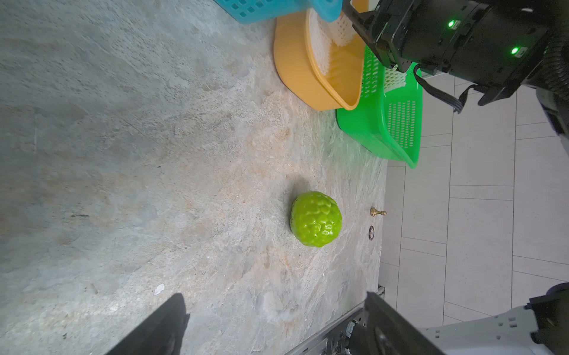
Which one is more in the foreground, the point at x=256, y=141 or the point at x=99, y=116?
The point at x=99, y=116
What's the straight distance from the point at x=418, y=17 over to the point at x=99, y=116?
33.1 centimetres
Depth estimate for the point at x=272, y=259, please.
27.8 centimetres
